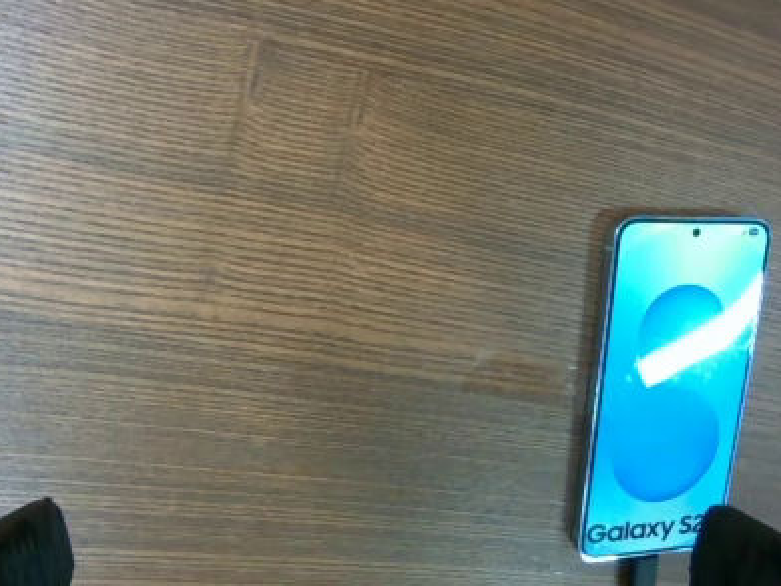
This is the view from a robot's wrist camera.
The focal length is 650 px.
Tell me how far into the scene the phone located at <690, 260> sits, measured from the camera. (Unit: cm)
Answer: Approximately 25.1 centimeters.
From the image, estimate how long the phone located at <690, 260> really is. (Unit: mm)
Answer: I make the phone located at <690, 260> about 143 millimeters.
